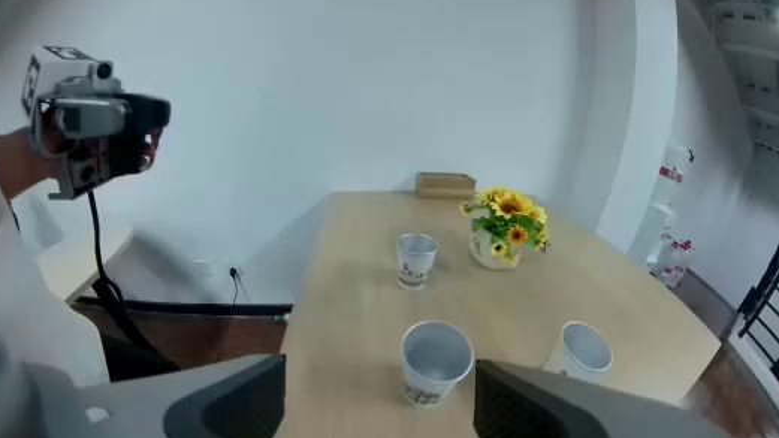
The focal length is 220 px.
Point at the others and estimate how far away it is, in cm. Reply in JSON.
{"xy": [416, 259], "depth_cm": 38.5}
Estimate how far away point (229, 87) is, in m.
0.694
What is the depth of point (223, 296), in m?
1.232
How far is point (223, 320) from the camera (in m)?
1.275
